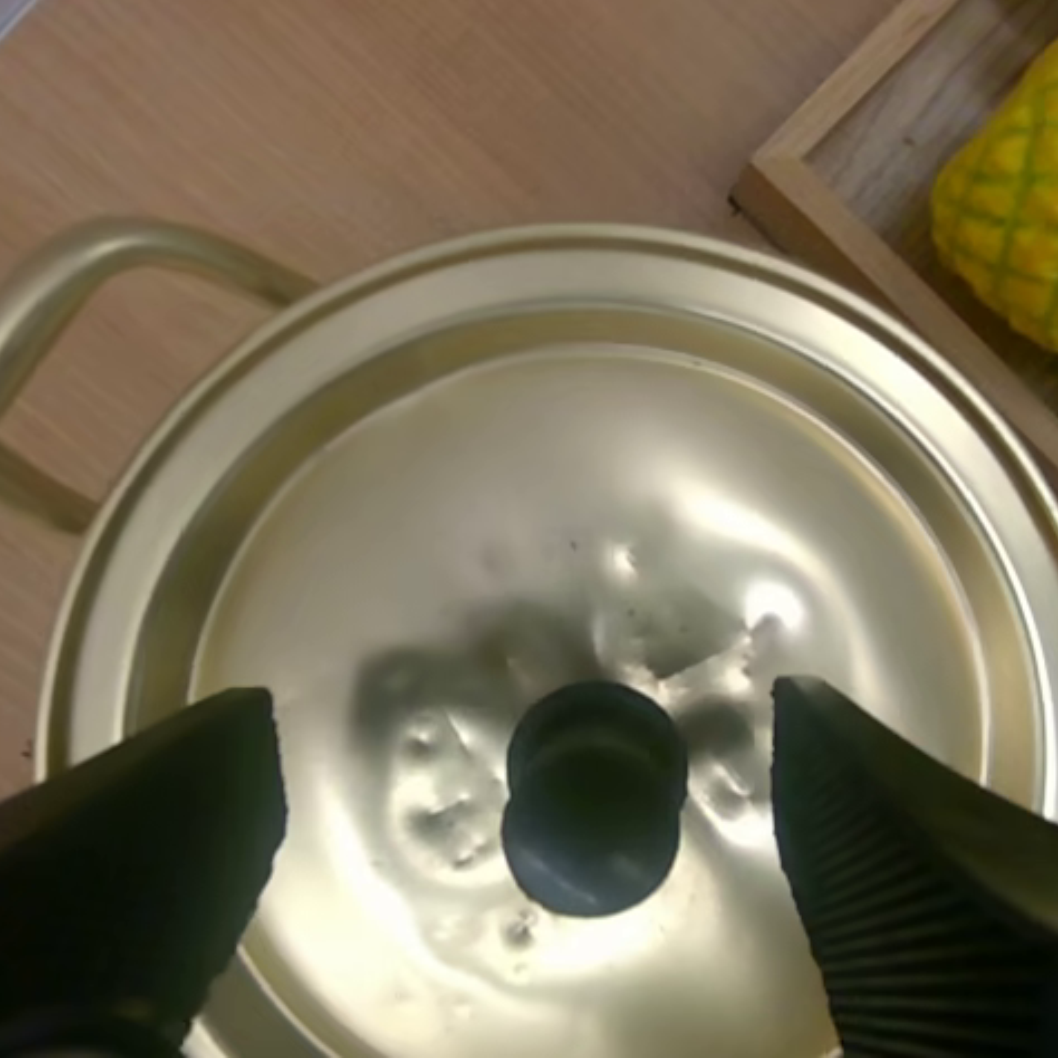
Q1. What does the small black knob measure across? Roughly is fine.
A1. The real-world width of the small black knob is close to 2 centimetres.

Q2. Which lies at the greater depth: the golden lid or the small black knob?
A2. Given the golden lid and the small black knob, the farther one from the lens is the golden lid.

Q3. The small black knob — how long is it? Roughly is fine.
A3. Physically, the small black knob is about 3 centimetres in length.

